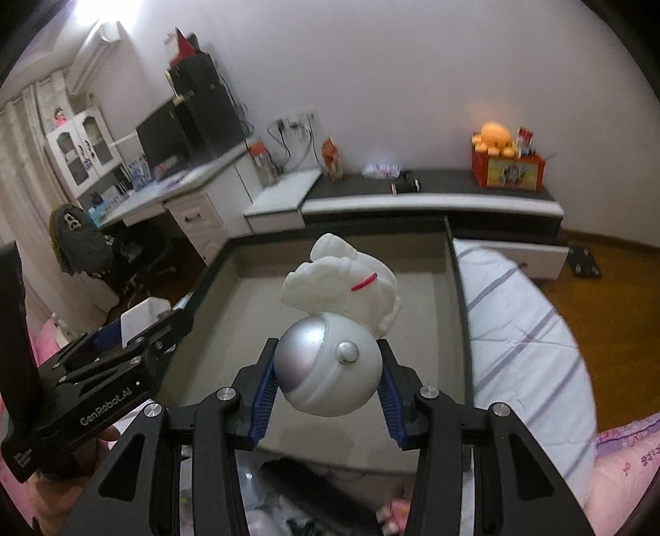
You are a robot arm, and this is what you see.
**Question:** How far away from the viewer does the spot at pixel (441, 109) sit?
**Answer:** Somewhere near 87.3 cm.

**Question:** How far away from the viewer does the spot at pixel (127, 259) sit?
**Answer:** Somewhere near 138.6 cm.

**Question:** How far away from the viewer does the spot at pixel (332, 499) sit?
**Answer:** Somewhere near 12.9 cm.

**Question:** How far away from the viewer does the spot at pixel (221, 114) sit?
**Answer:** Somewhere near 98.8 cm.

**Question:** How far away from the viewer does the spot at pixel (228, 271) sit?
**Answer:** Somewhere near 32.6 cm.

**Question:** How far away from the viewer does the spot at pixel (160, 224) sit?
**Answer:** Somewhere near 199.7 cm.

